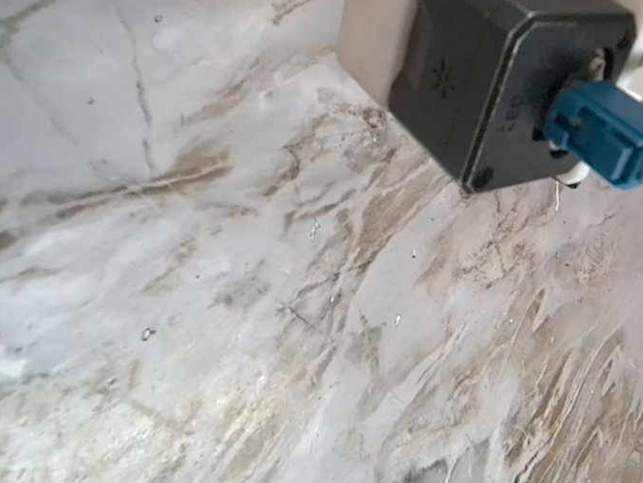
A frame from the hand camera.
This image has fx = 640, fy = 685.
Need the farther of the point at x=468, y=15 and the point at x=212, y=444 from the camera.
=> The point at x=212, y=444
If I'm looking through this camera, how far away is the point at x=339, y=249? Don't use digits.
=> Twenty-five centimetres
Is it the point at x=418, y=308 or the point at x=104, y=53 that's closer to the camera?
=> The point at x=104, y=53
